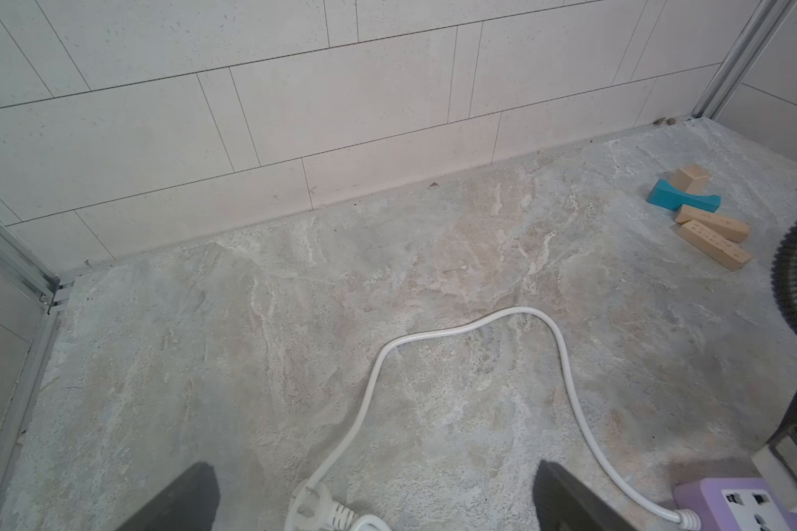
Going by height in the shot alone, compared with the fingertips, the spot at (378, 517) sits lower.
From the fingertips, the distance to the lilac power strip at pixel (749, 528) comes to 34.4 centimeters.
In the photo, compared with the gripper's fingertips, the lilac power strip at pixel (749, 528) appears lower.
